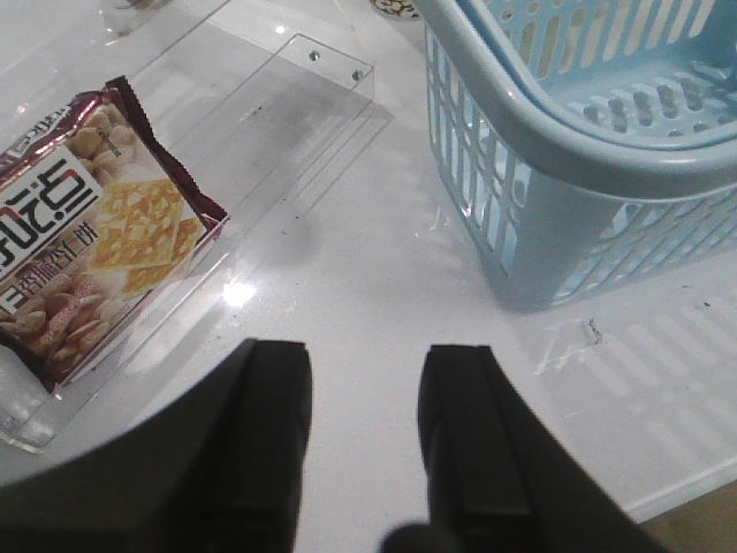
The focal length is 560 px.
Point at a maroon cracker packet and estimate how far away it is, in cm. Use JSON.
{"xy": [104, 213], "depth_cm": 31.4}
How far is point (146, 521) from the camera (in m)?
0.060
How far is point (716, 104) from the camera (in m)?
0.443
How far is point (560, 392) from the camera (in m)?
0.337
